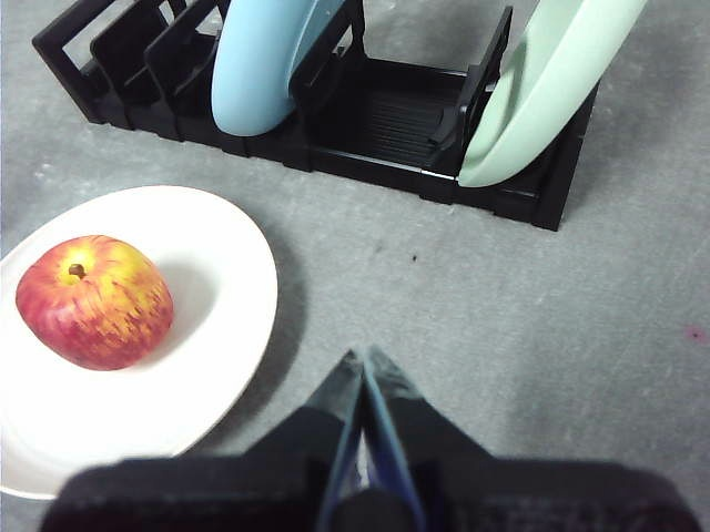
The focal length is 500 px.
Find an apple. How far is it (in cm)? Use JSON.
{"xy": [94, 299], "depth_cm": 25.5}
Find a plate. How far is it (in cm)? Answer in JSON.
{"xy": [70, 418], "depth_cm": 28.7}
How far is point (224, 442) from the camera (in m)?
0.27
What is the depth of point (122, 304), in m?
0.26
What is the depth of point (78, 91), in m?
0.41
